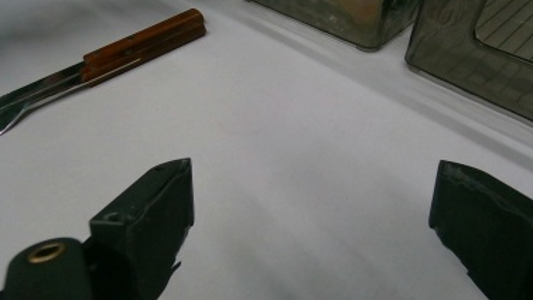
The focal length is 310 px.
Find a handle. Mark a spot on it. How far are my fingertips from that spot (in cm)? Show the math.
Where the fingertips would meet: at (305, 169), depth ≈ 11.2 cm
Handle: at (109, 61), depth ≈ 22.4 cm
Forward = object depth - fingertip depth = 22.4 - 11.2 = 11.2 cm
Right of the fingertips ≈ -13.5 cm
Down from the fingertips ≈ -7.2 cm
Total distance = √(forward² + right² + down²) = √(11.2² + (-13.5)² + (-7.2)²) = 19.0 cm
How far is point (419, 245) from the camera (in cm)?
12.7
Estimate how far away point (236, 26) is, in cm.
25.6
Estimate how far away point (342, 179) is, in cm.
15.1
